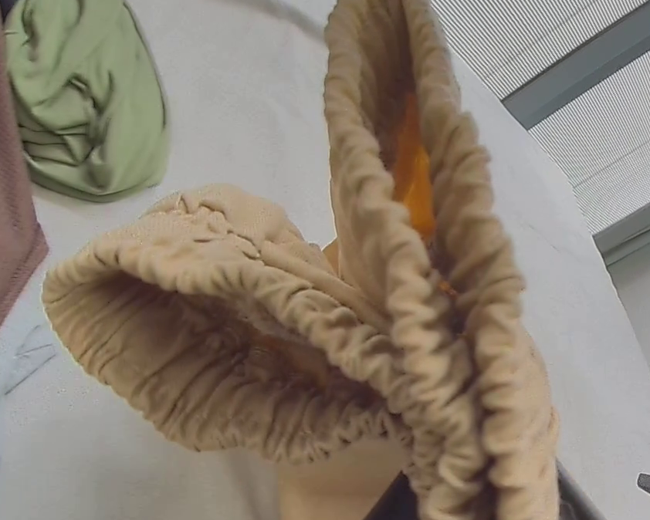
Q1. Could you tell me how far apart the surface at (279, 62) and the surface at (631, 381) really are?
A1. 35.4 inches

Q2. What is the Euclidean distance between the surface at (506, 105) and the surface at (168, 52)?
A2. 54.2 inches

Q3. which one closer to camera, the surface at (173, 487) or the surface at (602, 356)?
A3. the surface at (173, 487)

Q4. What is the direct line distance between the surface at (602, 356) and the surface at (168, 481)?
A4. 29.5 inches

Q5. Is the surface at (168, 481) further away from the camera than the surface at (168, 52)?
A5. no

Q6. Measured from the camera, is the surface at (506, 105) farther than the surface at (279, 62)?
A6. yes

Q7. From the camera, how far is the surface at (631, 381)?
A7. 26.9 inches

